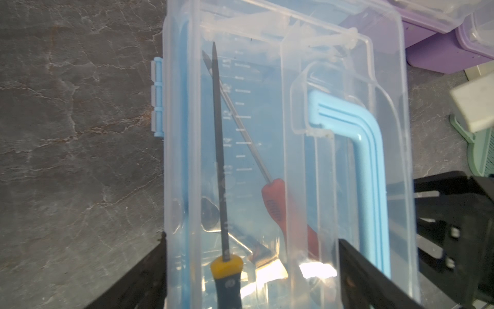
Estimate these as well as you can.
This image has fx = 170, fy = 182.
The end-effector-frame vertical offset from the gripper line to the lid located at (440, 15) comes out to 13.3 cm up.
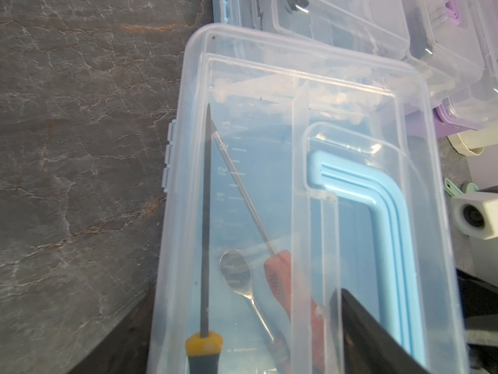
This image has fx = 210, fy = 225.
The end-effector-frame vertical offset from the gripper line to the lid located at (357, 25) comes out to 12.0 cm up.
